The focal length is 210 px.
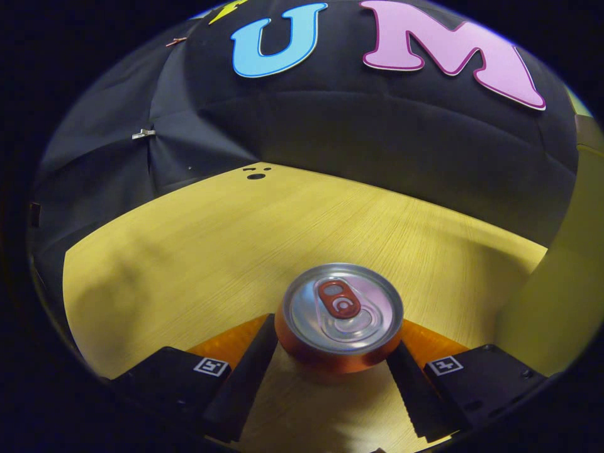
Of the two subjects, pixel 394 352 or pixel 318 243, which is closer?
pixel 394 352

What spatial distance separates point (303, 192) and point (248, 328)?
0.40 m

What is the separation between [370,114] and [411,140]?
10.9 centimetres

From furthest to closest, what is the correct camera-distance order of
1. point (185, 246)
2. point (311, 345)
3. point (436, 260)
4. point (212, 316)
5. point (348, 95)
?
1. point (348, 95)
2. point (185, 246)
3. point (436, 260)
4. point (212, 316)
5. point (311, 345)

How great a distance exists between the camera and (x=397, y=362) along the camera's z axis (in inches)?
3.07

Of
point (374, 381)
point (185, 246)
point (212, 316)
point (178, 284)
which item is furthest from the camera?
point (185, 246)

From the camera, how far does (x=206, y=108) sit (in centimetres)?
61.7

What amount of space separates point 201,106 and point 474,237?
101.2 cm

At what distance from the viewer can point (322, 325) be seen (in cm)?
8.0

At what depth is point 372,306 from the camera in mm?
84

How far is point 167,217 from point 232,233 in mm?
200

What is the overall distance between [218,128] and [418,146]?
709 mm

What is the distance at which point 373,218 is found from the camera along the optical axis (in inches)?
14.20

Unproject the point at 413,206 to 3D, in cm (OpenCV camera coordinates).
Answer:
(25.4, -5.6, 41.2)

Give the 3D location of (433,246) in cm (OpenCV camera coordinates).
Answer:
(21.0, 3.6, 27.5)

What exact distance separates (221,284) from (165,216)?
0.29m

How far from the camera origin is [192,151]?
0.73m

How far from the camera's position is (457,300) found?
175mm

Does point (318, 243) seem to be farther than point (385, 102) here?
No

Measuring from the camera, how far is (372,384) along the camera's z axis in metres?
0.11

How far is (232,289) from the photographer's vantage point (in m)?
0.21

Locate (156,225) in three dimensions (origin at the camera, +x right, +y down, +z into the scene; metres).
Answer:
(-0.312, -0.006, 0.348)
